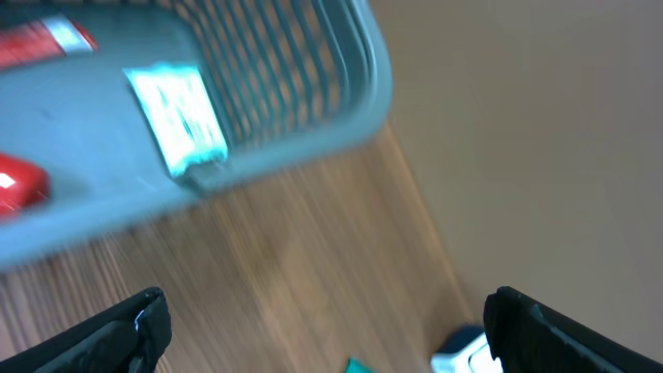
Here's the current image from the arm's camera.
Estimate the extra distance from the camera to the spot at pixel (x=502, y=127) compared with the spot at pixel (x=294, y=56). [millimeters]
It's 201 millimetres farther away.
Give me the range from the camera to the spot at pixel (x=46, y=177). [millimeters]
About 304 millimetres from the camera.
Is the distance from the camera to the spot at pixel (x=112, y=160) greater than the distance to the spot at pixel (x=570, y=283)? Answer yes or no.
No.
What's the distance to the spot at pixel (x=458, y=47) from the camera position? [millimeters]
506 millimetres from the camera.
distance from camera to the spot at pixel (x=556, y=128)? [millimeters]
Roughly 449 millimetres from the viewpoint.
